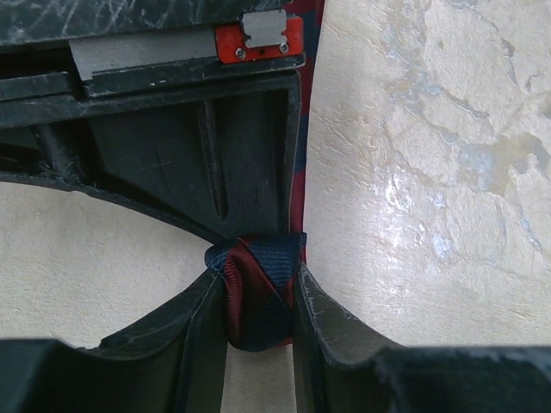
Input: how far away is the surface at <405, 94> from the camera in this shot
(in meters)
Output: Approximately 0.184 meters
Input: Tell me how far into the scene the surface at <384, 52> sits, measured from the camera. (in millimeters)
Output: Approximately 188 millimeters
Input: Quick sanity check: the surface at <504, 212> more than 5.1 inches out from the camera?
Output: Yes
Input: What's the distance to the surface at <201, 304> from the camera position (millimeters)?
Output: Approximately 98 millimeters
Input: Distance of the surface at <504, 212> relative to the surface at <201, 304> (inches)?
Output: Approximately 5.9 inches
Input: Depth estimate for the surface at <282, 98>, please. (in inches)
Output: Approximately 3.8 inches
